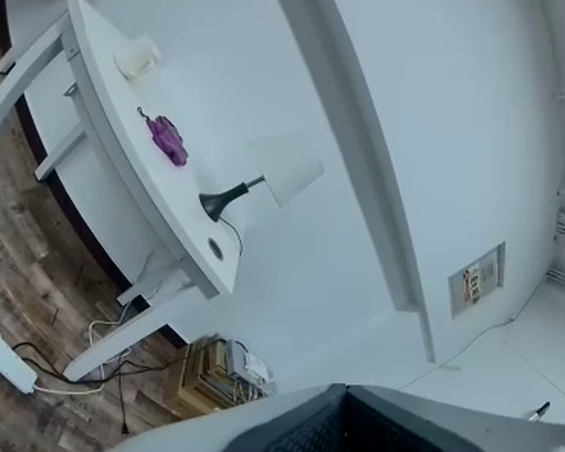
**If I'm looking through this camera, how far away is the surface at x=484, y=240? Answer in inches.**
Approx. 43.1 in.

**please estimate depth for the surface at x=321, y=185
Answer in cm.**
Approx. 107.1 cm.

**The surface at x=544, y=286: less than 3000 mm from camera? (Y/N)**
Y.

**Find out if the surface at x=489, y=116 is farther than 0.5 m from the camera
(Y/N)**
Y.

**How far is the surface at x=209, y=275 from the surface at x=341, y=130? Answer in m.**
Approx. 0.839 m.

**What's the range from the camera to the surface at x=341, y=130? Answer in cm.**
Approx. 101.4 cm.

